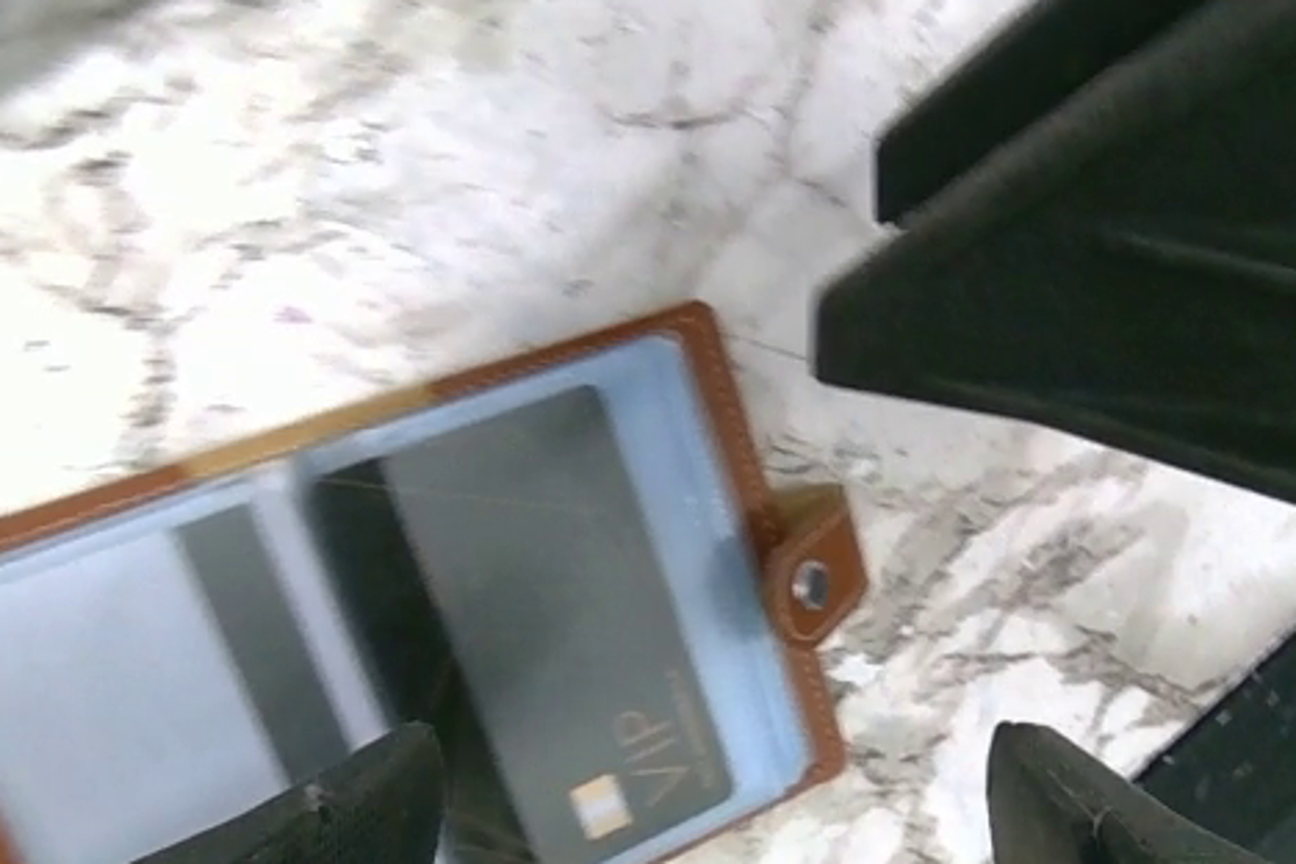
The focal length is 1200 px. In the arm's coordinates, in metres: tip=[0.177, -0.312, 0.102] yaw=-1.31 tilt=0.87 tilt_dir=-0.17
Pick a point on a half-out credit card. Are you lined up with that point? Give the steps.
Half-out credit card: pixel (505, 596)
Going straight down, the gripper lands at: (536, 659)
Error right in the picture ≈ -0.005 m
Error up in the picture ≈ 0.012 m
Picture right, in the arm's axes = (cos(yaw), sin(yaw)) = (cos(-1.31), sin(-1.31)) = (0.258, -0.966)
Picture up, in the arm's axes = (-sin(yaw), cos(yaw)) = (0.966, 0.258)
Move = error right × picture right + error up × picture up = -0.005 × (0.258, -0.966) + 0.012 × (0.966, 0.258) = (0.010, 0.008) m
New position = tip + move = (0.177, -0.312) + (0.010, 0.008) = (0.187, -0.304) m
Length of the move = √(0.010² + 0.008²) = 0.013 m
Lined up (within 0.02 m)? 0.013 < 0.02, so yes
